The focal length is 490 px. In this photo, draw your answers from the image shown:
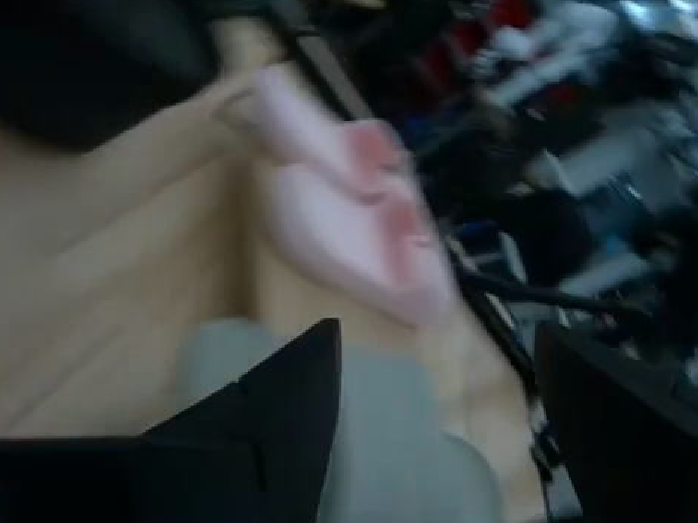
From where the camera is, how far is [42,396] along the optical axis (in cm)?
22.4

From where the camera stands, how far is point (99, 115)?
0.884 feet

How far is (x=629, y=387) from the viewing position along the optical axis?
0.07 metres

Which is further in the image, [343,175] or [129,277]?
[343,175]

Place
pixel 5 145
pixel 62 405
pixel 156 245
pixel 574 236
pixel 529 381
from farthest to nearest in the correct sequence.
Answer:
pixel 574 236 → pixel 529 381 → pixel 156 245 → pixel 5 145 → pixel 62 405

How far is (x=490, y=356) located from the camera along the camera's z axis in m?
0.78

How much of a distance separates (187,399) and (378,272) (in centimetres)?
18.4

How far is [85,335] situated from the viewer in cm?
25.5

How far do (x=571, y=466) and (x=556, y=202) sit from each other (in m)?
2.49

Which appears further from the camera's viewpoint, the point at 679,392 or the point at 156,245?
the point at 156,245

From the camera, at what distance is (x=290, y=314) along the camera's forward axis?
310 millimetres

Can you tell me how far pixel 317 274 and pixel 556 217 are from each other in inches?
88.23

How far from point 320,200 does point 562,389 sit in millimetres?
293

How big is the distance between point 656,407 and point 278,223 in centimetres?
30.0

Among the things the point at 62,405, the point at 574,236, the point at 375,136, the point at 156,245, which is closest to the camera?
the point at 62,405

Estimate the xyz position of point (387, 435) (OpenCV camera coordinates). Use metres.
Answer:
(0.024, 0.106, 0.293)

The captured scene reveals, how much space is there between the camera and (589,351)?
8.3 cm

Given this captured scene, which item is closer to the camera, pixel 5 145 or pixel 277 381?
pixel 277 381

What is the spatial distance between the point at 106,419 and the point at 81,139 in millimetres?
156

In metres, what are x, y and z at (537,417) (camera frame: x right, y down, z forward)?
(0.330, 0.274, 0.817)

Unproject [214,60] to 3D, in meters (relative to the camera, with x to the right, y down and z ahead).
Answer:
(-0.082, -0.124, 0.306)

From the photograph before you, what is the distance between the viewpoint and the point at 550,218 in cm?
234.4

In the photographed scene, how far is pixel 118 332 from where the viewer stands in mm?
270
